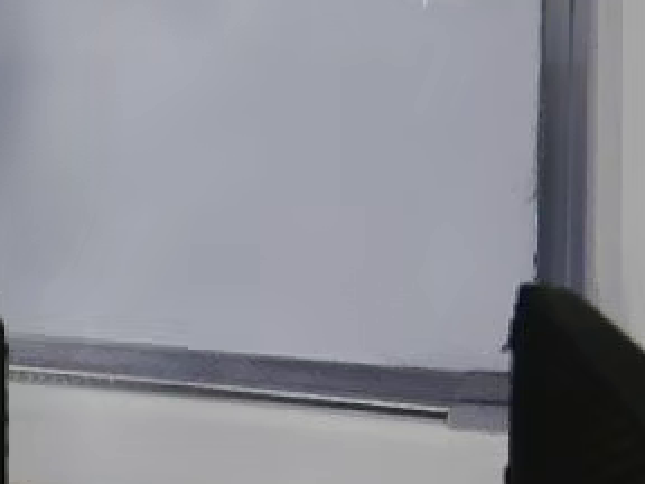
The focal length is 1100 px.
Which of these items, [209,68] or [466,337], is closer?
[466,337]

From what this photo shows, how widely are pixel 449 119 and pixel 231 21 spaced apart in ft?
0.33

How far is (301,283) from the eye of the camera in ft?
1.37

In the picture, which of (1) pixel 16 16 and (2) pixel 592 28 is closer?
(2) pixel 592 28

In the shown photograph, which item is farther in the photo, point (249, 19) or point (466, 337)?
point (249, 19)

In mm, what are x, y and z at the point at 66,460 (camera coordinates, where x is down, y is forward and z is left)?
(84, 431, 99)

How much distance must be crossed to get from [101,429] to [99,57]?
15.2cm

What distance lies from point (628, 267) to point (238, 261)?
0.471 ft

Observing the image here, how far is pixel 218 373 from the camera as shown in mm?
416

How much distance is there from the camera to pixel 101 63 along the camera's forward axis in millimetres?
455

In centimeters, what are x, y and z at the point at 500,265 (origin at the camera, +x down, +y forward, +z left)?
(0.8, 40.3, -6.4)

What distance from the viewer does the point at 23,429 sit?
0.44 m

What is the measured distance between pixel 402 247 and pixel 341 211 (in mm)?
27

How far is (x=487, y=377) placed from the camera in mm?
395

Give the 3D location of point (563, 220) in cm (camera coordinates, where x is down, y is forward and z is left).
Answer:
(-0.8, 40.2, -8.6)

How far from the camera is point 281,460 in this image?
0.42 m

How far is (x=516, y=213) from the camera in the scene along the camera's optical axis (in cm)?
40.6

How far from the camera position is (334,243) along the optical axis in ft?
1.38

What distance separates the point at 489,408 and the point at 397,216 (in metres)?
0.08

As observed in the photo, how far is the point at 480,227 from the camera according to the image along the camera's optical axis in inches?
16.07

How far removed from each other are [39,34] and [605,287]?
0.25 m
